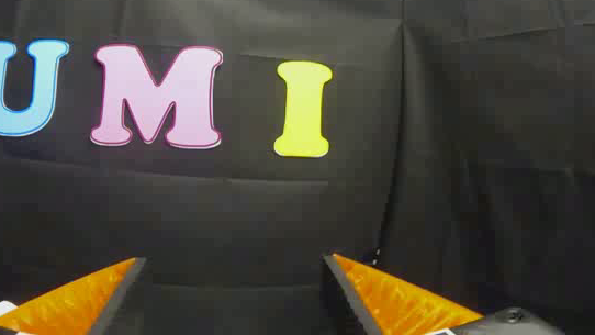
Measured from the camera, the spot at x=237, y=85 is 942 millimeters away.
Measured from the camera, the spot at x=549, y=146 is 678 millimeters away.
The distance from the camera to the spot at x=464, y=19 comes out to 847 millimeters.
The distance from the camera to the spot at x=371, y=243 comes out to 1130 millimeters.
The spot at x=436, y=126 sits 989 millimeters from the camera.
As the crow flies, the spot at x=436, y=126 to the spot at x=237, y=85 is 585 millimeters.
